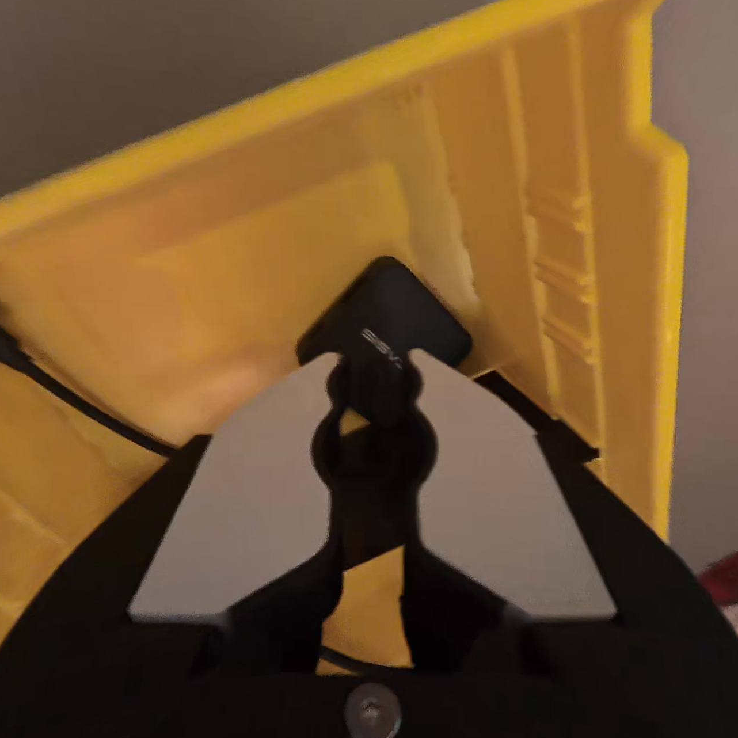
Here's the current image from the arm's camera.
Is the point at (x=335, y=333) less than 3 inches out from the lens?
No.
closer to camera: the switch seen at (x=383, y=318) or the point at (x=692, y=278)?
The switch seen at (x=383, y=318).
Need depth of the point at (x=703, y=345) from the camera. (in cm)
27.1 centimeters.
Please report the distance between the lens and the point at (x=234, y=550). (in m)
0.070 meters.
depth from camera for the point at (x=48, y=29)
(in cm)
14.4 centimeters.
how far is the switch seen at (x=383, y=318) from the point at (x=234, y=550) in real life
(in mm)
134 millimeters.
